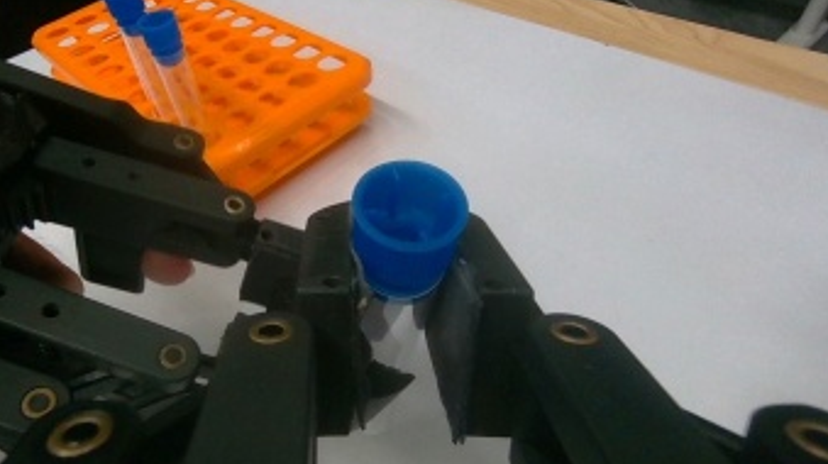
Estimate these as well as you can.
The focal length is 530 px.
Would you mind estimating how wide the blue cap at <409, 228> is?
0.7 inches.
Give me the depth of the blue cap at <409, 228>.
A) 3.8 inches
B) 2.2 inches
A)
